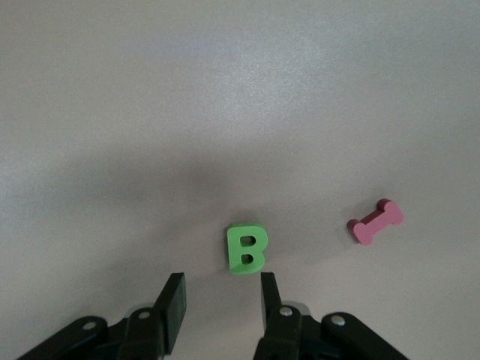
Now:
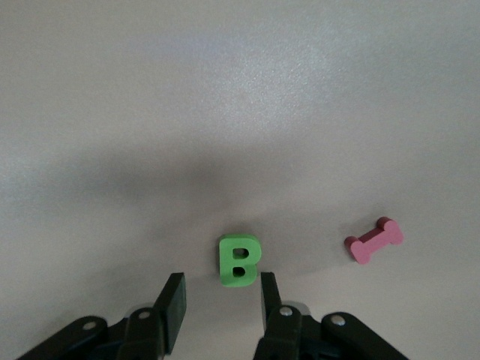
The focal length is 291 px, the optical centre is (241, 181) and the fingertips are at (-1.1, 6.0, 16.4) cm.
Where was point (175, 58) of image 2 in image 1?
[175, 56]
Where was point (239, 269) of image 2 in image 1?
[248, 256]
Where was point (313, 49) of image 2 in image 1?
[307, 41]
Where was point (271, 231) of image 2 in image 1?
[276, 218]
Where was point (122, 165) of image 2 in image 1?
[130, 162]
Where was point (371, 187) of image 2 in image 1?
[370, 171]
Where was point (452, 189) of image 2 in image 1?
[448, 168]
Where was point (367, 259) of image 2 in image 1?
[369, 239]
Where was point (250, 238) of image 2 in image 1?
[256, 226]
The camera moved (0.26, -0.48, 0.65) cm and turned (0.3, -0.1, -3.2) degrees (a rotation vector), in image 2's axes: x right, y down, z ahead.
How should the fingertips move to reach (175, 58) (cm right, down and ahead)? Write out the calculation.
In image 1: (175, 56)
Lens distortion: small
Corrected for the turn = (175, 56) rotated by (-0.3, 0.1, 3.2) degrees = (183, 54)
Parallax in x = 183 - 175 = 8 px, too small to triangulate
Estimated depth ≈ 15.5 cm
Right of the camera = (x - centre x) · depth / focal length = (175 - 241) · 15.5 / 291 = -3.5 cm
Down from the camera = (y - centre y) · depth / focal length = (58 - 181) · 15.5 / 291 = -6.6 cm
From the fingertips = (right, down, depth) - fingertips = (-3.5, -6.6, 15.5) - (-1.1, 6.0, 16.4) = (-2.4, -12.6, -0.9) cm
Is that point where the fingertips would close? no
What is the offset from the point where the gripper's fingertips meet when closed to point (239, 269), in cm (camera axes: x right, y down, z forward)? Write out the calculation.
In image 1: (248, 256)
Lens distortion: small
Corrected for the turn = (248, 256) rotated by (-0.3, 0.1, 3.2) degrees = (244, 258)
Parallax in y = 258 - 269 = -11 px
Pixels from centre = 258 - 181 = 77 px
Depth = (focal length · move down - pixels from centre · move ahead) / parallax = (291 · (-0.48) - 77 · 0.65) / (-11) = (-139.68 - 50.05) / (-11) = -189.73 / (-11) = 17.2 cm
Right of the camera = (x - centre x) · depth / focal length = (239 - 241) · 17.2 / 291 = -0.1 cm
Down from the camera = (y - centre y) · depth / focal length = (269 - 181) · 17.2 / 291 = 5.2 cm
From the fingertips = (right, down, depth) - fingertips = (-0.1, 5.2, 17.2) - (-1.1, 6.0, 16.4) = (1.0, -0.8, 0.8) cm
Is that point where the fingertips would close? maybe
